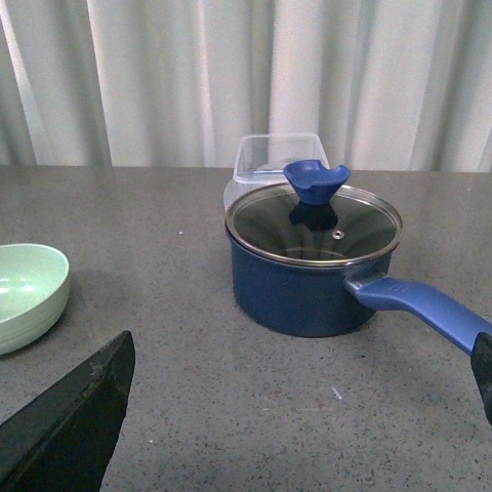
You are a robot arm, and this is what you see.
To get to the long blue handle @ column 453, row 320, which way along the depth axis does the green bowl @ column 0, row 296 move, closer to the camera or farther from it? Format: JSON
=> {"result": "closer"}
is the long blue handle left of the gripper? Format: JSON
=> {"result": false}
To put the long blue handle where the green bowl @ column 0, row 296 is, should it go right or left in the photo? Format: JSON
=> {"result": "left"}
